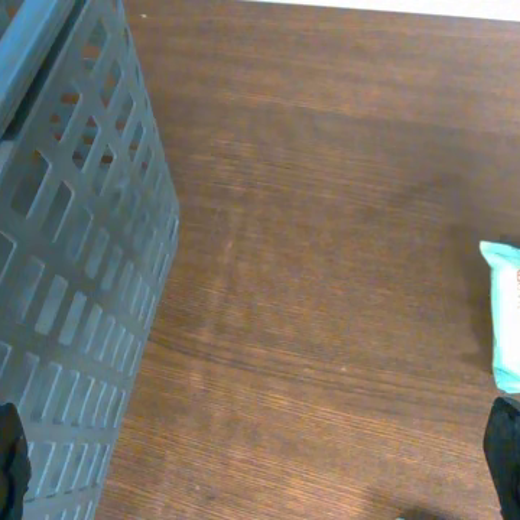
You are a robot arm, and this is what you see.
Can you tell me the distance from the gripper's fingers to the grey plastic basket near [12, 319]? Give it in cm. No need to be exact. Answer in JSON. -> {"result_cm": 14}
